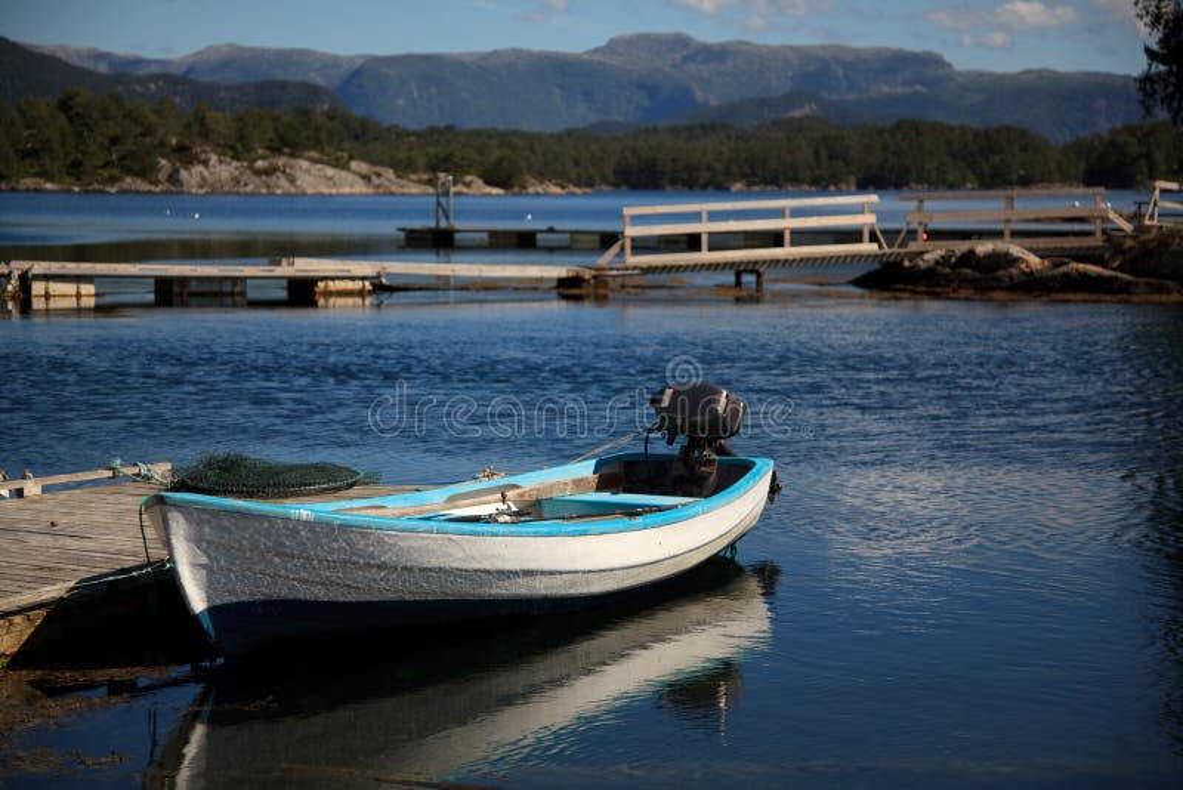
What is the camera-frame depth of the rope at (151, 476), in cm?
1260.9
